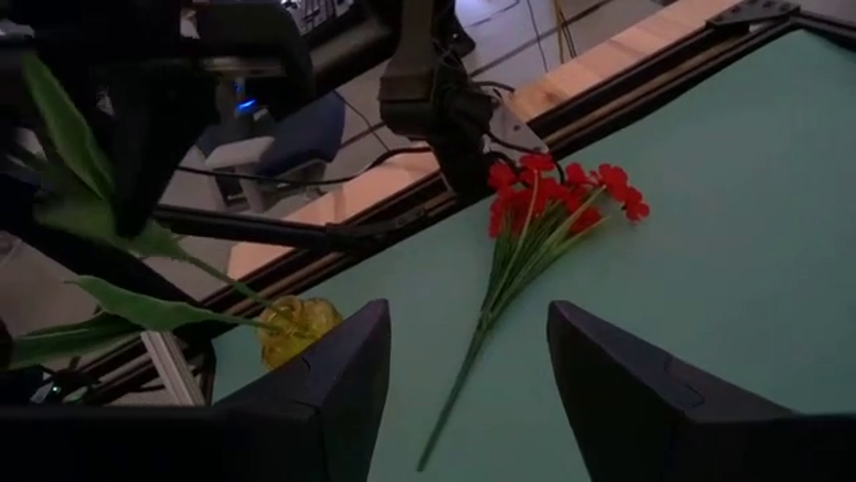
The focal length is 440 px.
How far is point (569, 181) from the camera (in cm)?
39.5
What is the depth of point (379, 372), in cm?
9.0
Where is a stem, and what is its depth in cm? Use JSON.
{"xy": [476, 342], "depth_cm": 36.1}
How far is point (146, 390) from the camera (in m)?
0.499
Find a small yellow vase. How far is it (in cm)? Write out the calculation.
Location: (310, 316)
Edges: (261, 345), (324, 300)
Apparent span = sqrt((324 - 261)^2 + (345 - 300)^2) = 77 px
Physical span: about 5.9 cm
Distance = focal length * physical span / apparent span = 440 * 5.9 / 77 = 33.7 cm
